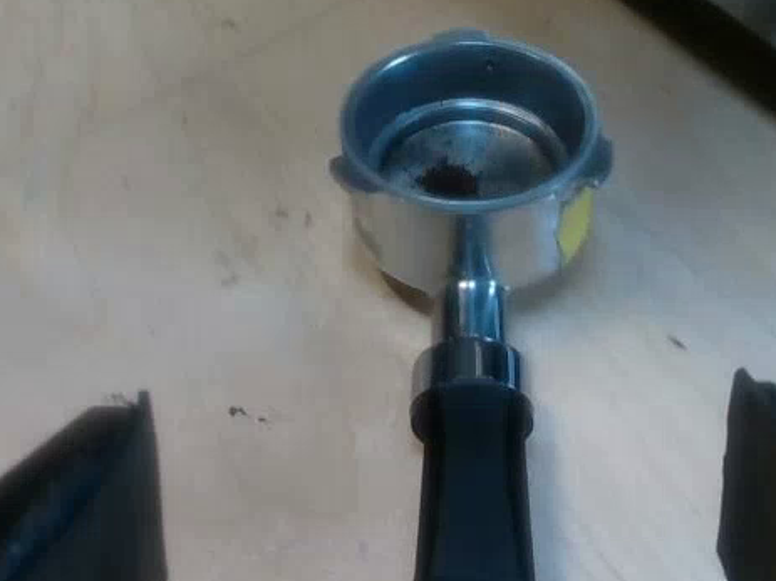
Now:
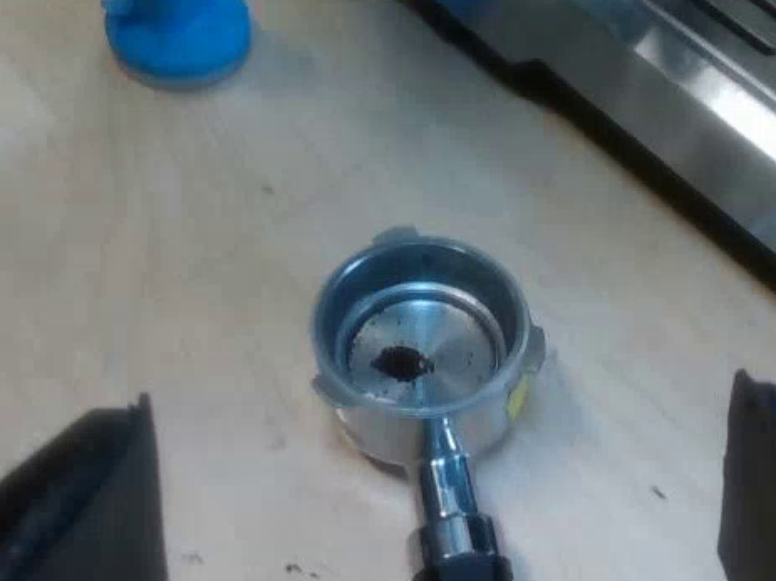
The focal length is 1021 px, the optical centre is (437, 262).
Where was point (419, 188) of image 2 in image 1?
[404, 29]
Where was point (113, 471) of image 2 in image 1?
on the gripper
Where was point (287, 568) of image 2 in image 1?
[231, 410]
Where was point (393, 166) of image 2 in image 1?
[374, 7]
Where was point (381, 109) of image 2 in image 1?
out of view
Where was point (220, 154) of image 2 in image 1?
out of view
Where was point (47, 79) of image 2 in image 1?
out of view
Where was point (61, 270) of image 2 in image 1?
out of view
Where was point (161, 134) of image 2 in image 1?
out of view
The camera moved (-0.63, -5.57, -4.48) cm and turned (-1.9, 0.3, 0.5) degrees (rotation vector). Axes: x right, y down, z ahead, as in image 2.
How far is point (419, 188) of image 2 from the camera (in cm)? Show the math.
Same point in image 1: (404, 29)
Lens distortion: small
With the camera's turn undone = (404, 29) rotated by (1.9, -0.3, -0.5) degrees = (396, -7)
Disparity in y = -7 - 188 = -195 px
Pixels from centre = -7 - 262 = -269 px
Depth = (focal length × move down - pixels from centre × move ahead) / disparity = (1021 × (-5.57) - (-269) × (-4.48)) / (-195) = (-5686.97 - 1205.12) / (-195) = -6892.09 / (-195) = 35.3 cm
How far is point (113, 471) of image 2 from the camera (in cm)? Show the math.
Same point in image 1: it moves with the camera, so can't triangulate
Depth by eye ≈ 9.3 cm
